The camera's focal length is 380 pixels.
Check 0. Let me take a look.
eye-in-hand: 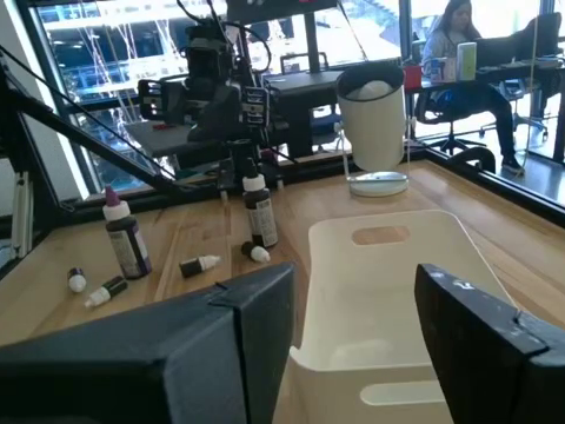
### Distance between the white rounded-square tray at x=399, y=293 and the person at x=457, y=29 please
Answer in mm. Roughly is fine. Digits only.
2742

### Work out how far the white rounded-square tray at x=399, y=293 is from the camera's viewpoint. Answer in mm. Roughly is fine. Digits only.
371

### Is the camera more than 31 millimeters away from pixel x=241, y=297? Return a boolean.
true

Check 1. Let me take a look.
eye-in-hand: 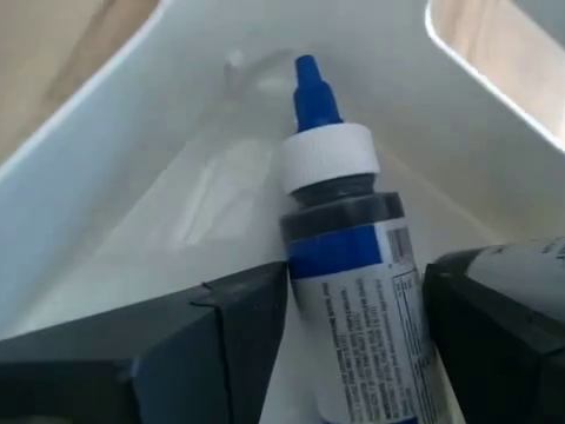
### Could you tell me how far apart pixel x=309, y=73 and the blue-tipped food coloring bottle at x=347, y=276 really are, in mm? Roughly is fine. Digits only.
57

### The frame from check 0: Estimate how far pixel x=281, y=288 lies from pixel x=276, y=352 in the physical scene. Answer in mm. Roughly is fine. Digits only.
14

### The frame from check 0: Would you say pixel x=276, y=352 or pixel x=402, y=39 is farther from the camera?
pixel x=402, y=39

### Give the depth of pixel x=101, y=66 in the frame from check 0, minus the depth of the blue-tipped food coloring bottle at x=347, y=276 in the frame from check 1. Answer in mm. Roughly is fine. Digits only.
3079

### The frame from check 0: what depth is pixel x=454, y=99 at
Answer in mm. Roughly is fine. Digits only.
2722

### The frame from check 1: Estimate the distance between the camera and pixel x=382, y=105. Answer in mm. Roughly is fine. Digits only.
121

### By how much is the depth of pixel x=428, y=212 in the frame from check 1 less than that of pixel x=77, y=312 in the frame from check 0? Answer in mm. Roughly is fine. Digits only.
325

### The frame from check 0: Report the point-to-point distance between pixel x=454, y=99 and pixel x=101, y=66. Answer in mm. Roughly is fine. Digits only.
2755

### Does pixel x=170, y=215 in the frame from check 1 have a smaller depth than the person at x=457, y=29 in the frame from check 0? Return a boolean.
true

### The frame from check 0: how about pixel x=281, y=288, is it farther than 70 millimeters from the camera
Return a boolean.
true

